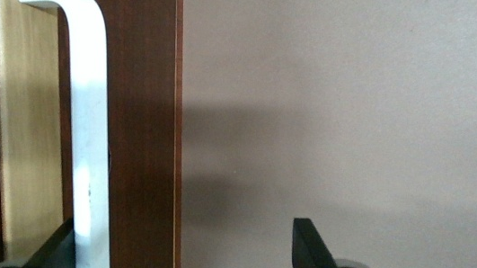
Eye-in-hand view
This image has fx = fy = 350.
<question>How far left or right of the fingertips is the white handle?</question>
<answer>left 3 centimetres</answer>
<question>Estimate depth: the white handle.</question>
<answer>about 12 centimetres</answer>
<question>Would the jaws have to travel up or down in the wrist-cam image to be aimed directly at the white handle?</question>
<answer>up</answer>
